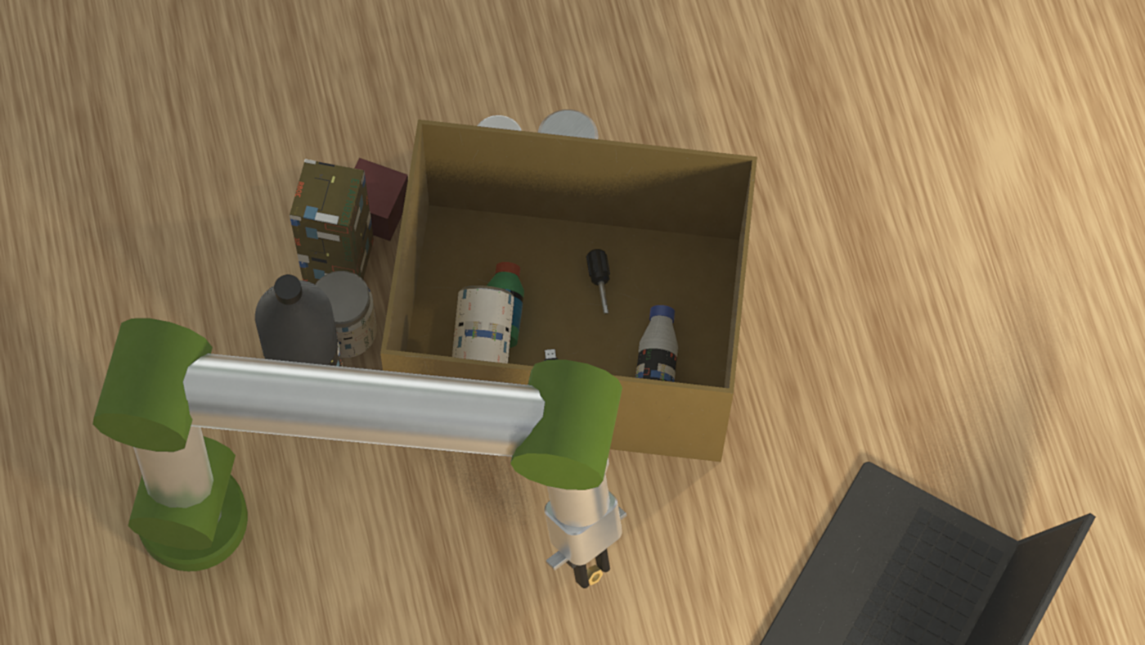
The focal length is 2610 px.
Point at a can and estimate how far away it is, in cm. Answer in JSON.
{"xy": [483, 323], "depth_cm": 308.1}
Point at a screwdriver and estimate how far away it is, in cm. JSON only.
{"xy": [599, 272], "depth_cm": 320.2}
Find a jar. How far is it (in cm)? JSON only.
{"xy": [351, 311], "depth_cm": 309.4}
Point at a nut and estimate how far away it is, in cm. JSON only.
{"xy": [594, 574], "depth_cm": 297.8}
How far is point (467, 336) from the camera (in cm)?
308.2
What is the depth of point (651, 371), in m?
3.127
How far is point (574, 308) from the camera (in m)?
3.209
